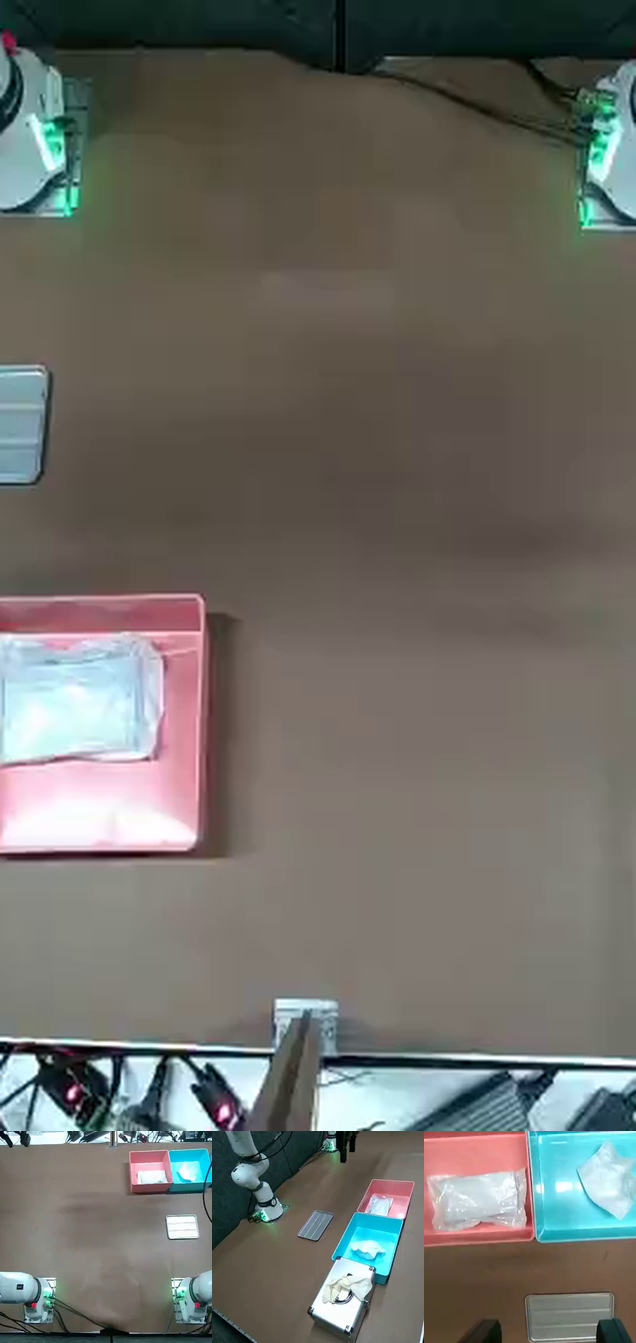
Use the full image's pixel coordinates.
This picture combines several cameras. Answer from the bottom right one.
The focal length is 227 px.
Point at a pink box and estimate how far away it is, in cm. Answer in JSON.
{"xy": [451, 1236], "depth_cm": 54.6}
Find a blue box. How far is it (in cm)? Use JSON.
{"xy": [609, 1234], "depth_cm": 51.0}
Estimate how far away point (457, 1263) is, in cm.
58.1
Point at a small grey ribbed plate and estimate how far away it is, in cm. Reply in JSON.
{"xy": [568, 1315], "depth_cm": 61.6}
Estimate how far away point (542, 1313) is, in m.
0.61
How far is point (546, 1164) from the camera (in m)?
0.53
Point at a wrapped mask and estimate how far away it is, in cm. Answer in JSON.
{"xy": [476, 1200], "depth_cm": 53.1}
